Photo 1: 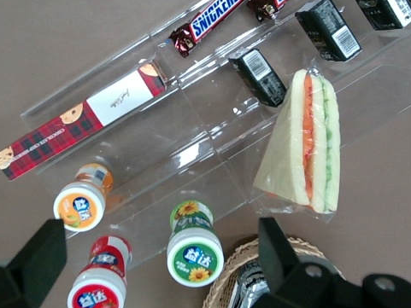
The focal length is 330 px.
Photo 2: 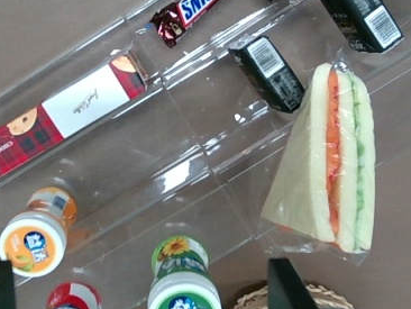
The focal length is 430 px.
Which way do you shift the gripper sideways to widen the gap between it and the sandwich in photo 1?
Left
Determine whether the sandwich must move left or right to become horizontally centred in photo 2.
Left
